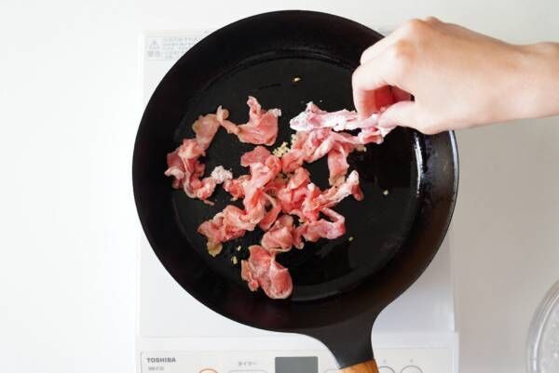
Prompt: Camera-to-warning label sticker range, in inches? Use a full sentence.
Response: As far as I can tell, the warning label sticker is 29.6 inches from the camera.

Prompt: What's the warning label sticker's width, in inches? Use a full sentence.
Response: The true width of the warning label sticker is 0.8 inches.

